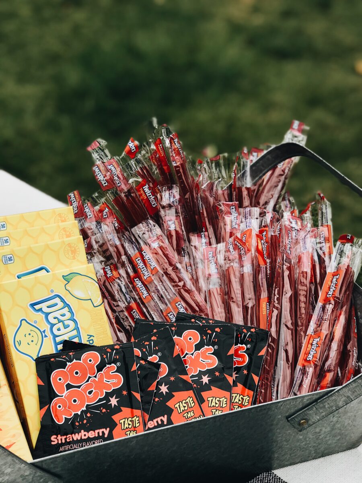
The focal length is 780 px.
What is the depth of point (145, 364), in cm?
66.2
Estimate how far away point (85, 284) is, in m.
0.694
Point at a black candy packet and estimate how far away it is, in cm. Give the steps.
Pixel: (87, 398)
Edge pixels: (33, 455), (134, 355)
Size in the image = sqrt((134 - 33)^2 + (455 - 355)^2) = 142 px
True size: about 11.9 cm
Depth = focal length * true size / size in the image = 780 * 11.9 / 142 = 65.4 cm
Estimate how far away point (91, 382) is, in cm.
65.7
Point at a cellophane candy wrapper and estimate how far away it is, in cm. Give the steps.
Pixel: (287, 310)
Edge pixels: (284, 397), (289, 213)
Size in the image = sqrt((289 - 284)^2 + (397 - 213)^2) = 184 px
True size: about 17.4 cm
Depth = focal length * true size / size in the image = 780 * 17.4 / 184 = 73.8 cm
